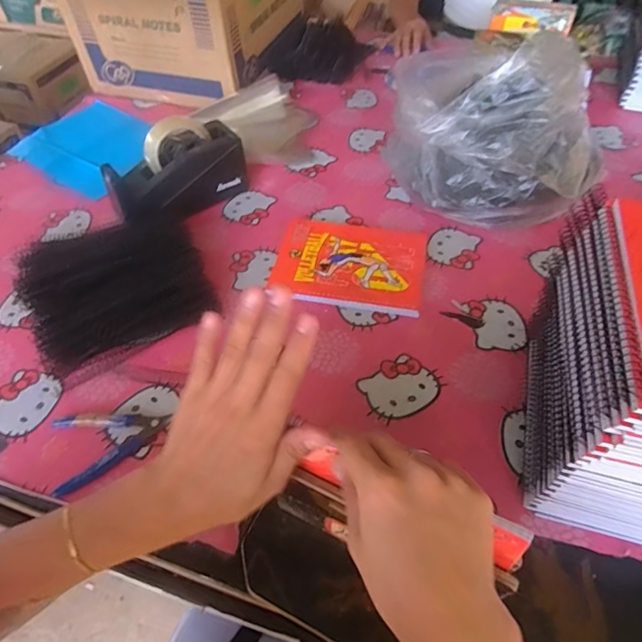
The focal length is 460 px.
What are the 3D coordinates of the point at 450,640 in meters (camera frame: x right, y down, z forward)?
(0.064, 0.158, 0.228)

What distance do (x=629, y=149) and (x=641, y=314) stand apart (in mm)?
692

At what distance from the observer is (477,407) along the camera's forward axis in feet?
1.66

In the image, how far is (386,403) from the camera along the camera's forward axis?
0.51 m

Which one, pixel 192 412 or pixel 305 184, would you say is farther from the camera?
pixel 305 184

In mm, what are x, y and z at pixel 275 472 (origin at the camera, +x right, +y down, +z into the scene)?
(-31, 103, 313)

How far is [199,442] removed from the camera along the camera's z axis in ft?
1.03

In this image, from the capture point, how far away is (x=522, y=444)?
18.65 inches

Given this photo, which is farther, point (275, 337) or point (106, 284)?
point (106, 284)

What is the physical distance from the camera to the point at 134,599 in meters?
1.19

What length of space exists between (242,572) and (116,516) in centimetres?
14.9

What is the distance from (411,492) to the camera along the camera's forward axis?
0.846 ft

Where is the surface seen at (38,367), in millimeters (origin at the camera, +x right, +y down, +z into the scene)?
(-330, 54, 537)

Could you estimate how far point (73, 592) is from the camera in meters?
1.20

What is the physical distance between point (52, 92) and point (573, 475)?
2841mm

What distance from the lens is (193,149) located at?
68.0 cm

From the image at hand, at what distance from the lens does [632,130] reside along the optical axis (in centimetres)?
86.6

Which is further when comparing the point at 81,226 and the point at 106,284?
the point at 81,226

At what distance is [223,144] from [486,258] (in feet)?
1.39

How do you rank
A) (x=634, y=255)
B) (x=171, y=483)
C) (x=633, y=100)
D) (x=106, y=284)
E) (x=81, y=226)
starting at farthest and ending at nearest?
(x=633, y=100) → (x=81, y=226) → (x=106, y=284) → (x=634, y=255) → (x=171, y=483)

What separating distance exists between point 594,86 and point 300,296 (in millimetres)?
854

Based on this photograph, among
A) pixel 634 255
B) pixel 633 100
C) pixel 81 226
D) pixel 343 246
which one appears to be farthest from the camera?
pixel 633 100

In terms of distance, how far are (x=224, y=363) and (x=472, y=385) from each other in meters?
0.32
